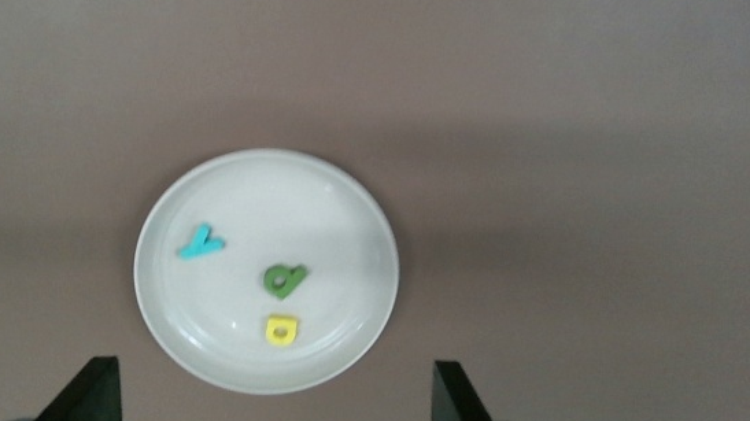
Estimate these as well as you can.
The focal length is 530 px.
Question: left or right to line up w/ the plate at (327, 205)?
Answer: Right, I think.

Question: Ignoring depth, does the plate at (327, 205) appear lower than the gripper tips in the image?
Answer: No.

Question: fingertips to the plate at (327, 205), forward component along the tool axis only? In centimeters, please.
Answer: Close to 24.4 centimeters.

